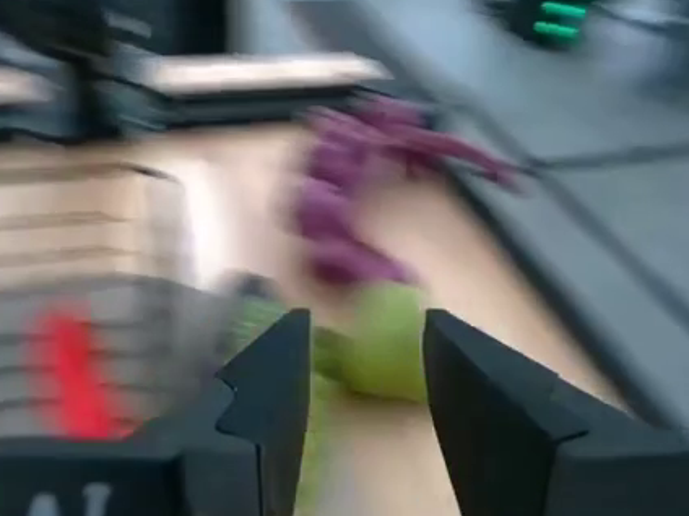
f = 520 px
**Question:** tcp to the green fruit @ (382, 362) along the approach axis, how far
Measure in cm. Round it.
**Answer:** 20 centimeters or so.

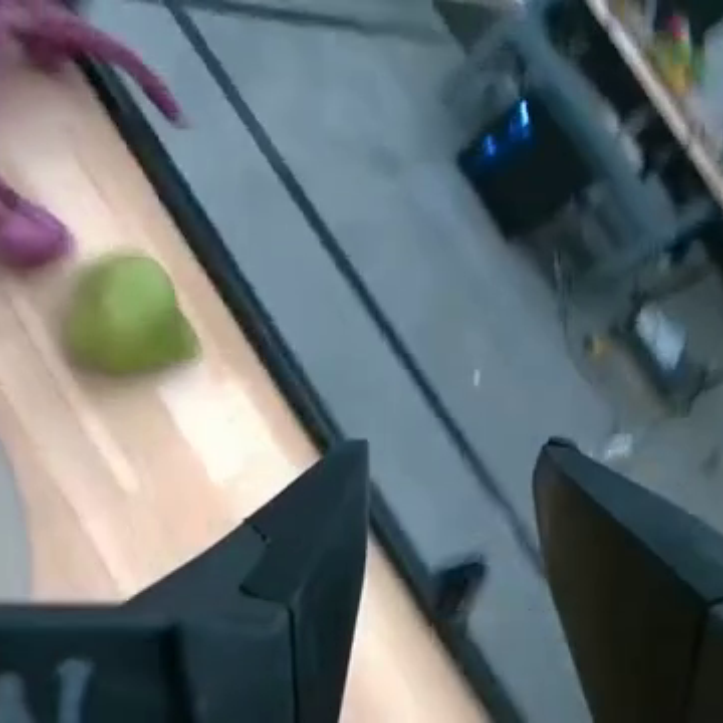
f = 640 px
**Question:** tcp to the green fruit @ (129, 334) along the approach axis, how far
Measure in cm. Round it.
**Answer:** 30 centimeters or so.

